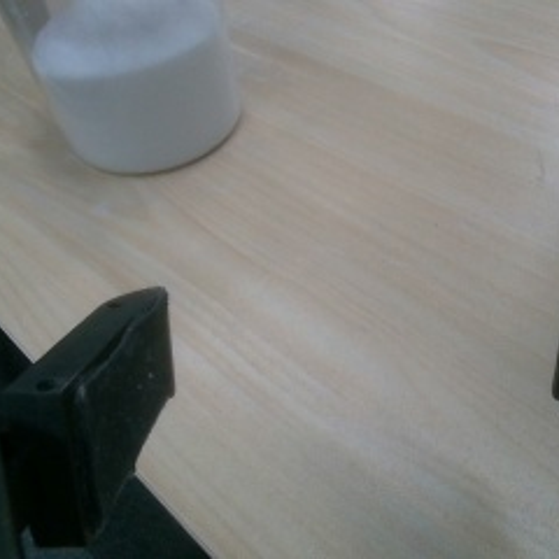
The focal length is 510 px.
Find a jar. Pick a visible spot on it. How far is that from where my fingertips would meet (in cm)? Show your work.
Where the fingertips would meet: at (355, 308), depth ≈ 11.2 cm
Jar: at (136, 80), depth ≈ 18.4 cm
Ahead = object depth − fingertip depth = 18.4 − 11.2 = 7.2 cm
Right of the fingertips ≈ -7.4 cm
Down from the fingertips ≈ -7.9 cm
Straight-line distance = √(ahead² + right² + down²) = √(7.2² + (-7.4)² + (-7.9)²) = 13.0 cm
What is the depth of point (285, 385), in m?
0.153
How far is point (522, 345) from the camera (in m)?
0.156
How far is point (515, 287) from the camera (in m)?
0.169
